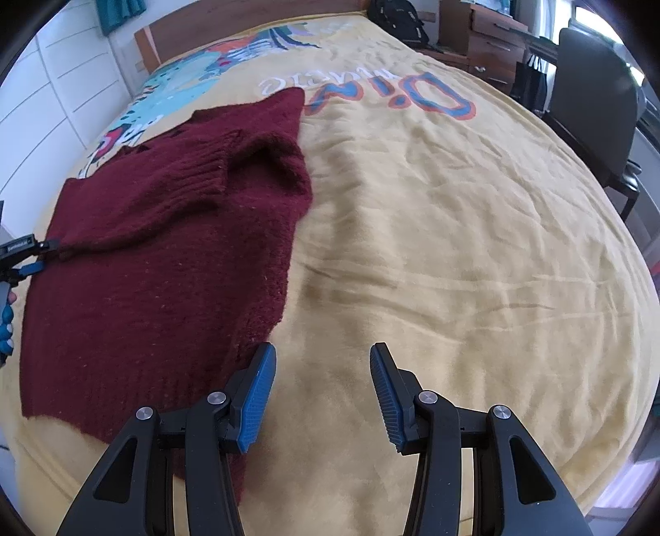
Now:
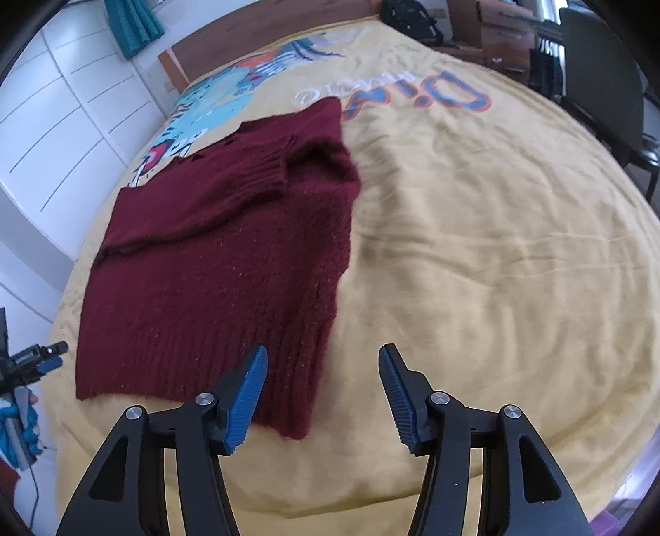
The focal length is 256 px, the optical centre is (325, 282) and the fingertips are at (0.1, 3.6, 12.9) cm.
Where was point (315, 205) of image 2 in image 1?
[251, 224]
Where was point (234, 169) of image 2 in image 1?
[171, 169]
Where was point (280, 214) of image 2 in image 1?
[211, 232]
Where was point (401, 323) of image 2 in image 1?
[347, 390]
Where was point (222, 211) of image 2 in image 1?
[150, 222]
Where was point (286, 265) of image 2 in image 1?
[211, 303]
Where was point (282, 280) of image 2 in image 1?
[205, 323]
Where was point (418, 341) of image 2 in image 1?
[366, 413]
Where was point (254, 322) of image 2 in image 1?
[173, 370]
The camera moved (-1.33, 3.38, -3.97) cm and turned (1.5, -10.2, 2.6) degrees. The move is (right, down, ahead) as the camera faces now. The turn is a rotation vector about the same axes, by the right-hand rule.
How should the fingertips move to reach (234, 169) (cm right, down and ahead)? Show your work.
Same point in image 1: (171, 169)
Lens distortion: too large to triangulate
Depth by eye ≈ 27.7 cm
Right of the camera ≈ -11.1 cm
Down from the camera ≈ -13.8 cm
From the fingertips = (right, down, depth) − fingertips = (-11.1, -13.8, 27.7) − (0.1, 3.6, 12.9) = (-11.2, -17.4, 14.8) cm
Would closing now pinch that exact spot? no
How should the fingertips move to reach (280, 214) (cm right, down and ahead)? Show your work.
Same point in image 1: (211, 232)
Lens distortion: small
Without the rotation = (211, 232) rotated by (-1.5, 10.2, -2.6) degrees = (261, 246)
Parallax in y = 246 − 214 = 32 px
Pixels from centre = 246 − 282 = -36 px
Depth = (focal length × move down − pixels from centre × move ahead) / parallax = (256 × 3.38 − (-36) × (-3.97)) / 32 = (865.28 − 142.92) / 32 = 722.36 / 32 = 22.6 cm
Right of the camera ≈ -4.1 cm
Down from the camera ≈ -6.3 cm
From the fingertips = (right, down, depth) − fingertips = (-4.1, -6.3, 22.6) − (0.1, 3.6, 12.9) = (-4.2, -9.9, 9.7) cm
Would closing now pinch that exact spot? no
